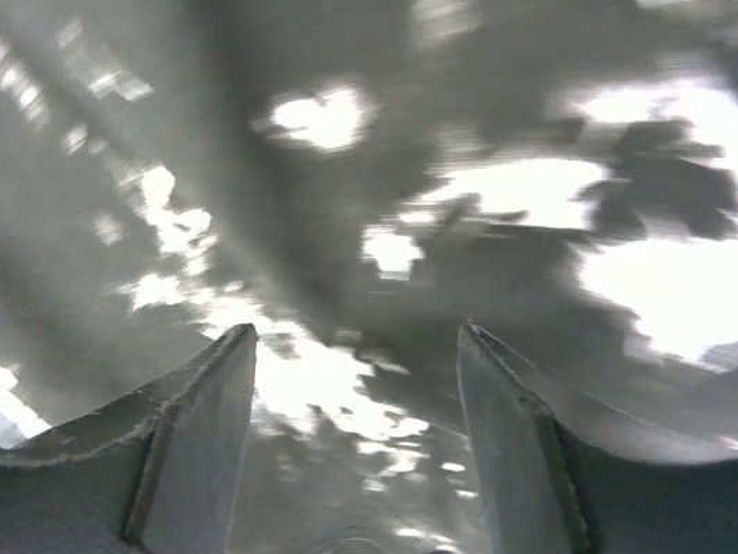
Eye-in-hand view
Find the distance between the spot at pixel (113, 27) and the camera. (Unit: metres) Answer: 0.176 m
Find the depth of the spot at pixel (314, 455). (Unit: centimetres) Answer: 28.0 cm
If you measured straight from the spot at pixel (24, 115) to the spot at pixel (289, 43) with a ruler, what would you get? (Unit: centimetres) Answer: 10.4 cm
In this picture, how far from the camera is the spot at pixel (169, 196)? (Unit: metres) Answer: 0.212 m
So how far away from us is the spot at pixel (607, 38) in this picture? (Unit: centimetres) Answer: 16.7 cm
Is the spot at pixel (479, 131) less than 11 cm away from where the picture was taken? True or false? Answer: False
